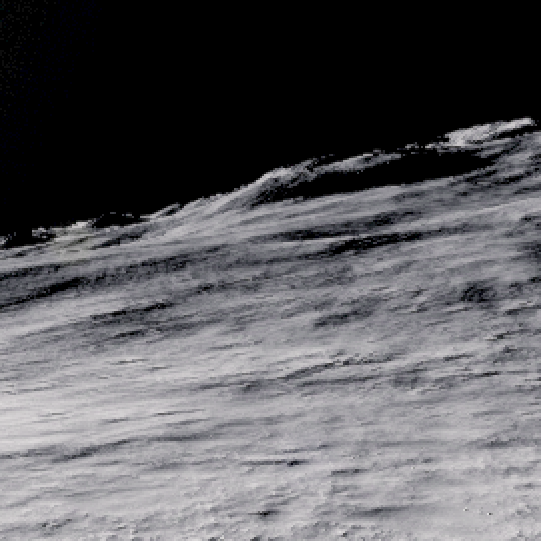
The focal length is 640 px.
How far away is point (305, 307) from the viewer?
39.0 metres

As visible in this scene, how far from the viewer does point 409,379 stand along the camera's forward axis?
19473 mm

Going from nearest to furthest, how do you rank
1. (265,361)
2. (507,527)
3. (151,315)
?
(507,527)
(265,361)
(151,315)

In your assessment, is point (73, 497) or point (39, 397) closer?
point (73, 497)

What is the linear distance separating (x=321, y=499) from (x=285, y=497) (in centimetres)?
47

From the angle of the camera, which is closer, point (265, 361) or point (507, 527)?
point (507, 527)

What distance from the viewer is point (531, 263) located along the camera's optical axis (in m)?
44.0

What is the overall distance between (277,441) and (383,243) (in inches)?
2222

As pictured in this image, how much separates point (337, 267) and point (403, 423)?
40965mm

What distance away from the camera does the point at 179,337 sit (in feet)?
111

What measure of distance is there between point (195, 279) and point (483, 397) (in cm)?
4320

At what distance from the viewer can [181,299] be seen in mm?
48487

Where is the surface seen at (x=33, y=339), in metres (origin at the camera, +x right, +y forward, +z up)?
(-15.19, 38.75, -4.52)

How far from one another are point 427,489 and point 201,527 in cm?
324

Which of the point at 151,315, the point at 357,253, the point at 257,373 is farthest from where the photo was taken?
the point at 357,253

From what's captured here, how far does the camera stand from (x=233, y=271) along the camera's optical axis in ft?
196

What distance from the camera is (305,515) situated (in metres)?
7.57

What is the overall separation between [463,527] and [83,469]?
20.0 feet

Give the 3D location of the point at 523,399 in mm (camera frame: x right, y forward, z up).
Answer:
(5842, 16014, -3186)

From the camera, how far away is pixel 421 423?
1351cm

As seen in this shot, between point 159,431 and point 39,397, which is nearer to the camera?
point 159,431

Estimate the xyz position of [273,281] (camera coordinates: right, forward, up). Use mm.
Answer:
(-85, 51485, -1202)

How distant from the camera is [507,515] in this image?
7534mm
